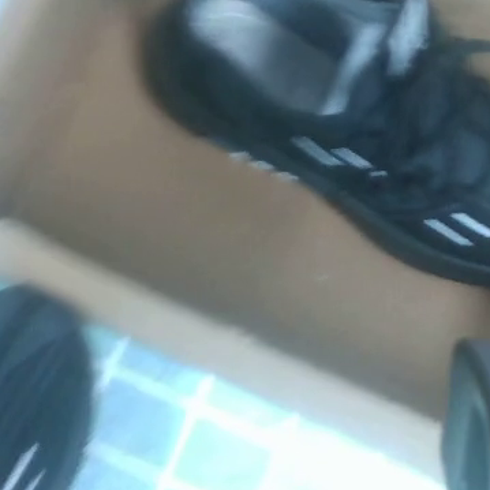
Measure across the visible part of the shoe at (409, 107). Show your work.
Physical size: about 9.9 cm
Endpoints: (344, 214), (452, 37)
Size in the image = sqrt((452 - 344)^2 + (214 - 37)^2) = 207 px
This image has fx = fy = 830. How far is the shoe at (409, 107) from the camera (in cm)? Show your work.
Depth = focal length * physical size / size in the image = 830 * 9.9 / 207 = 39.7 cm
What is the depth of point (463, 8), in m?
0.39
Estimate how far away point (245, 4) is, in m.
0.41
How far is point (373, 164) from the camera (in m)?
0.39
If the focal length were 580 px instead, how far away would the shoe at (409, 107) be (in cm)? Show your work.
Depth = focal length * physical size / size in the image = 580 * 9.9 / 207 = 27.7 cm
